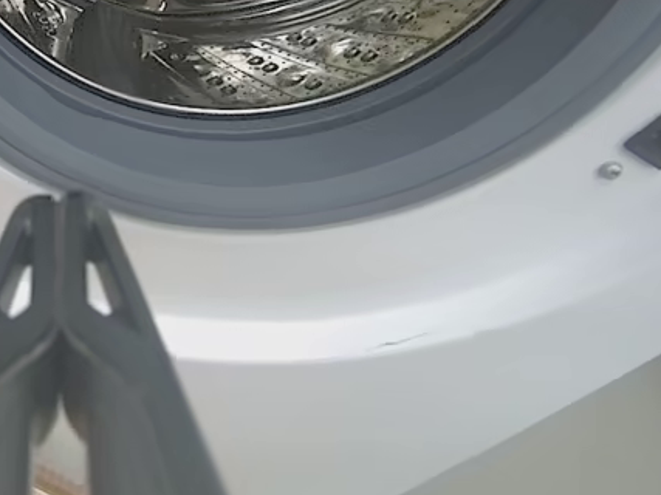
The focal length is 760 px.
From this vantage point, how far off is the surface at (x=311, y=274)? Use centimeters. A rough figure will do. It's about 42 centimeters away.
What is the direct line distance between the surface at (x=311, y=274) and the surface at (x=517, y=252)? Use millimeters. Roughly 96 millimeters.
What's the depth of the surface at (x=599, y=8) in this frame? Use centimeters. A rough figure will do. Roughly 33 centimeters from the viewpoint.
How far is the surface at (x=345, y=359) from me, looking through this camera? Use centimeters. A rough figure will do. Roughly 43 centimeters.
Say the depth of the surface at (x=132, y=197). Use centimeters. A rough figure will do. 36 centimeters or so.
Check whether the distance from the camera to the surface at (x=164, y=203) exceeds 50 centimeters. Nope
